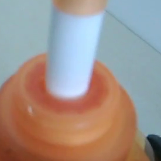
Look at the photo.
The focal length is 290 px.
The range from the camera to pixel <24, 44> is 0.495 m.
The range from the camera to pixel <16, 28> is 0.529 m.
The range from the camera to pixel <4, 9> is 0.575 m.
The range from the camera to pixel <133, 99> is 0.426 m.
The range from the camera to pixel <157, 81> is 0.464 m.
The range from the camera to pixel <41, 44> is 0.504 m.
